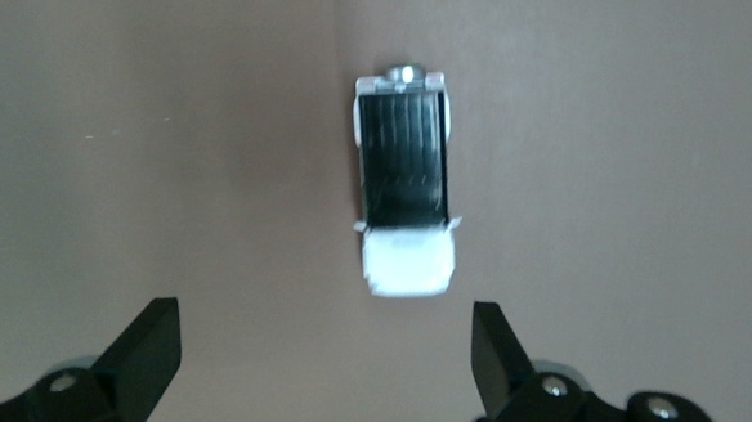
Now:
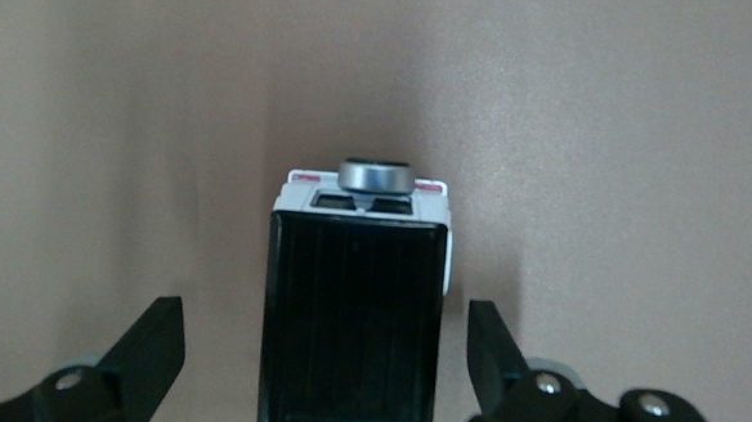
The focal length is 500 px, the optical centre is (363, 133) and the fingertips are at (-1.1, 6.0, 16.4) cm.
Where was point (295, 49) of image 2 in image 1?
[347, 11]
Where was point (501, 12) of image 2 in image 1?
out of view
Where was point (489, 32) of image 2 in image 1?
out of view
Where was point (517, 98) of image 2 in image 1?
[479, 22]
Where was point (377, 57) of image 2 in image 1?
[395, 9]
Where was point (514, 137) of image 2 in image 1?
[479, 45]
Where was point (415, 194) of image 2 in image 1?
[426, 81]
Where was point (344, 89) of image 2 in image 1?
[378, 30]
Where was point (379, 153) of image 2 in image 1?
[405, 62]
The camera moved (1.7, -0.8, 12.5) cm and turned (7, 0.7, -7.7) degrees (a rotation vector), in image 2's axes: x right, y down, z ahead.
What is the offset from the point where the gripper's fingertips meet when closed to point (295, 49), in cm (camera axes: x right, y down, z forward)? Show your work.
Match in image 1: (347, 11)
Lens distortion: small
Without the rotation = (347, 11) rotated by (-7, -0.7, 7.7) degrees = (353, 73)
Parallax in x = 353 - 295 = 58 px
Pixels from centre = 353 - 363 = -10 px
Depth = (focal length * move right - pixels from centre * move ahead) / parallax = (500 * 1.7 - (-10) * 12.5) / 58 = (850 - (-125)) / 58 = 975 / 58 = 16.8 cm
Right of the camera = (x - centre x) * depth / focal length = (295 - 363) * 16.8 / 500 = -2.3 cm
Down from the camera = (y - centre y) * depth / focal length = (49 - 133) * 16.8 / 500 = -2.8 cm
Offset = (right, down, depth) - fingertips = (-2.3, -2.8, 16.8) - (-1.1, 6.0, 16.4) = (-1.2, -8.8, 0.4) cm
Would the fingertips close on that exact spot? no
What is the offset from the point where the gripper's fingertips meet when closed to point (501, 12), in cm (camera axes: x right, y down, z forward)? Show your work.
Match in image 1: out of view, so can't triangulate
Depth ~ 16.7 cm
Right of the camera = (x - centre x) * depth / focal length = (501 - 363) * 16.7 / 500 = 4.6 cm
Down from the camera = (y - centre y) * depth / focal length = (12 - 133) * 16.7 / 500 = -4.0 cm
Offset = (right, down, depth) - fingertips = (4.6, -4.0, 16.7) - (-1.1, 6.0, 16.4) = (5.7, -10.0, 0.3) cm
Would the fingertips close on that exact spot? no
